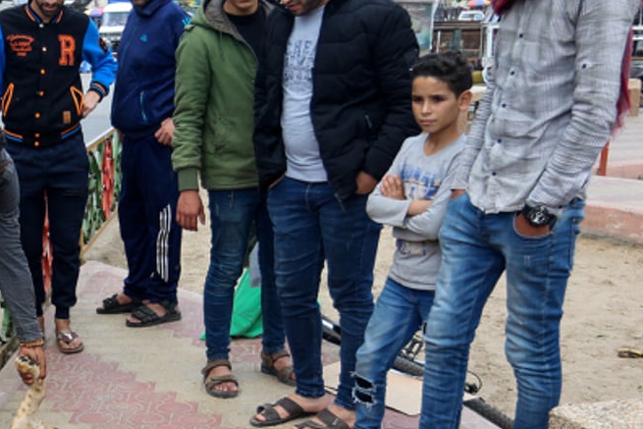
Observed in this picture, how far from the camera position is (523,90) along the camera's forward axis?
8.62 feet

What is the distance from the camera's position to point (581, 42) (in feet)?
8.12

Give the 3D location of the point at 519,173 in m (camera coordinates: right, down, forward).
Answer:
(0.57, -0.12, 2.64)

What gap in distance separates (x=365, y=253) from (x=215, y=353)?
101 cm

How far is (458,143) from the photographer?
315cm

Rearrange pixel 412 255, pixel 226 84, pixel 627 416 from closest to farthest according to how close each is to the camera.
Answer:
1. pixel 627 416
2. pixel 412 255
3. pixel 226 84

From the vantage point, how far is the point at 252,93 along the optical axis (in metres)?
3.81

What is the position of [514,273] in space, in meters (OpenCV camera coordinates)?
(0.56, 0.17, 2.68)

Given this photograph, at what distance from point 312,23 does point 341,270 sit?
0.93m

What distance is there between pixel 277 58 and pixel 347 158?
1.61 ft

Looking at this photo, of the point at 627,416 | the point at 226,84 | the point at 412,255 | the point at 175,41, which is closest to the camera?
the point at 627,416

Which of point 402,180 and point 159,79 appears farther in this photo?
point 159,79

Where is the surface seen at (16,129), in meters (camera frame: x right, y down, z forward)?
(-1.45, -0.41, 4.20)

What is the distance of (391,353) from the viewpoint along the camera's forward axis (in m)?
3.11

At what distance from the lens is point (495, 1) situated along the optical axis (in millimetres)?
2748

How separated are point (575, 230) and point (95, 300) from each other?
342 cm

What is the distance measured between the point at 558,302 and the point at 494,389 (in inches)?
79.6

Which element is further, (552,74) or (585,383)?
(585,383)

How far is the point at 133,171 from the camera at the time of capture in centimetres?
467

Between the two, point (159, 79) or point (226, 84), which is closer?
point (226, 84)

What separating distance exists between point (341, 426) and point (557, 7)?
1.83 meters

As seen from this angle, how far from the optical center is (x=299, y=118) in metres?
3.39

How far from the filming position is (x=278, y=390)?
4040 millimetres
